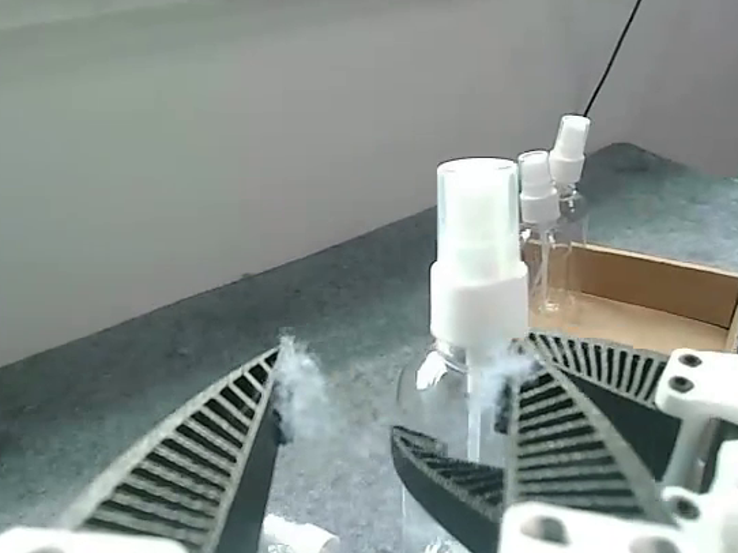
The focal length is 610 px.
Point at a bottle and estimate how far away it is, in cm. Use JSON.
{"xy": [478, 271], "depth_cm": 14.2}
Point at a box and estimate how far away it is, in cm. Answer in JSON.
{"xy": [642, 301], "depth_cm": 46.0}
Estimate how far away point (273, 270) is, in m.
0.574
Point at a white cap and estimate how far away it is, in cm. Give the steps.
Location: (568, 153)
Edges: (562, 182), (574, 115)
Size in pixels = √((574 − 562)² + (182 − 115)²) = 68 px
Physical size ≈ 4.4 cm
Distance from the camera = focal length × physical size ÷ size in pixels = 610 × 4.4 ÷ 68 = 39.5 cm
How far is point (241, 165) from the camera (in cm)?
51.9
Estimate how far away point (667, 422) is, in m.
0.143
